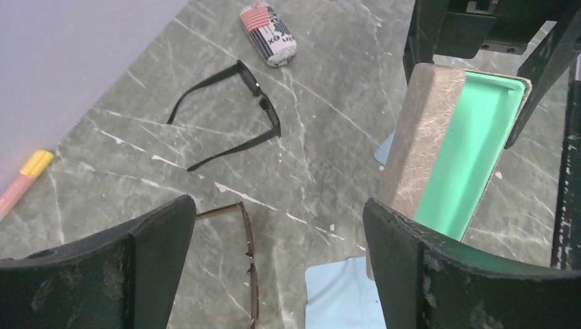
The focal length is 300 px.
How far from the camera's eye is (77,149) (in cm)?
46.6

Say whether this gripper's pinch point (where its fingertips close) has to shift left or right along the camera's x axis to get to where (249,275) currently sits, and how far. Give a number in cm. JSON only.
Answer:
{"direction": "left", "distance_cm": 4.4}

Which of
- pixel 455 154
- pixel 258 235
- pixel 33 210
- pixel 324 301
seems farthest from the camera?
pixel 33 210

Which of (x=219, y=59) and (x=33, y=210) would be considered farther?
(x=219, y=59)

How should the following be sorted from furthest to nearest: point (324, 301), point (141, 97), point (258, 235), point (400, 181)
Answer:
point (141, 97), point (258, 235), point (324, 301), point (400, 181)

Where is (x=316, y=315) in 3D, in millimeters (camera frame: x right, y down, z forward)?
(31, 173, 342)

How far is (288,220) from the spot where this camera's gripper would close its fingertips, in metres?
0.253

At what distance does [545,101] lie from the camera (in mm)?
456

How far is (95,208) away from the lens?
420 millimetres

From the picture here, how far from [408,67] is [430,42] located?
47 millimetres

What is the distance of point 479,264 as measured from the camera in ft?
0.219

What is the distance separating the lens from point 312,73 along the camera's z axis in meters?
0.509

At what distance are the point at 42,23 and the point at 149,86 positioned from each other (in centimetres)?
15.8

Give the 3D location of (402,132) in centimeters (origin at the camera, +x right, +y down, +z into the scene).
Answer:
(7.7, -2.3, 20.2)

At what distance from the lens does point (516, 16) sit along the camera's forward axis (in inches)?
8.62

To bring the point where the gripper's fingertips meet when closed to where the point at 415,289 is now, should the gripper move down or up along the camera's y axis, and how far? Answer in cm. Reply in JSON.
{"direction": "down", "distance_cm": 1.9}

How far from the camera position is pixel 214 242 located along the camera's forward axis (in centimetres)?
38.8

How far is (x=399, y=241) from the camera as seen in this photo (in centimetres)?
9.9

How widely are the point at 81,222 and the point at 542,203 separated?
24.67 inches

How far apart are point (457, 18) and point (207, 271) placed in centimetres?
37.2

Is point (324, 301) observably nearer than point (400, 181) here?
No

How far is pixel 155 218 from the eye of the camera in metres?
0.107

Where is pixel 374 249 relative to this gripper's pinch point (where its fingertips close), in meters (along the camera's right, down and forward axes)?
(0.043, 0.019, -0.021)

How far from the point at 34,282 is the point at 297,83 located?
477 mm

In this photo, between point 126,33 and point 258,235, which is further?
point 126,33

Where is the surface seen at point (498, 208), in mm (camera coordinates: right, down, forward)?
(275, 55, 386)

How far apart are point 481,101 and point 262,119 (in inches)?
12.30
